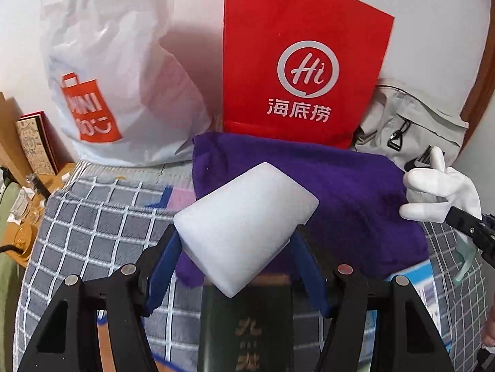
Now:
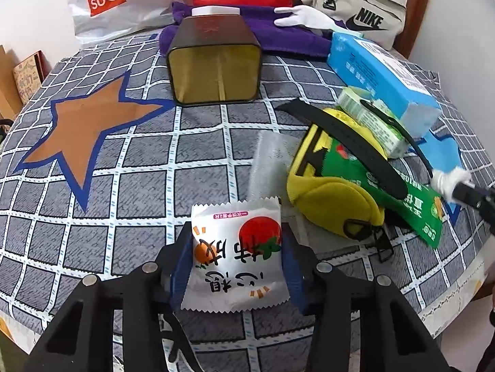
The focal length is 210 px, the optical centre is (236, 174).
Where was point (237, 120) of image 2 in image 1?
out of view
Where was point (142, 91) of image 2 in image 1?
[165, 349]
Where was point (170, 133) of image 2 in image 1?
out of view
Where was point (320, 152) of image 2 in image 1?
out of view
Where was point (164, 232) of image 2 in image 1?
out of view
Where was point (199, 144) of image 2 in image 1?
out of view
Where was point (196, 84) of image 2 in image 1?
out of view
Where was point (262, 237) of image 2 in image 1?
out of view
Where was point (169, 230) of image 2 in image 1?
out of view
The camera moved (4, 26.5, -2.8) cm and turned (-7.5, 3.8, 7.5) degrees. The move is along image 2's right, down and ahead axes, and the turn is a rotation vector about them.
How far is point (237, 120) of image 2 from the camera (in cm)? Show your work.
Same point in image 1: out of view, so can't triangulate
Depth by eye: about 17.8 cm
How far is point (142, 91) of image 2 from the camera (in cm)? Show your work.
Same point in image 1: (165, 349)
Lens distortion: too large to triangulate
Depth by eye: about 20.2 cm
